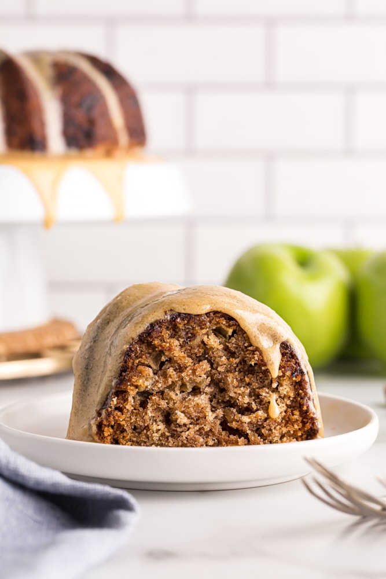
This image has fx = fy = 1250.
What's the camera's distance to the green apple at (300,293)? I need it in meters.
0.716m.
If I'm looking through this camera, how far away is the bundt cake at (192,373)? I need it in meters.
0.524m.
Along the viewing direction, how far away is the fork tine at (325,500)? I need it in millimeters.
466mm.
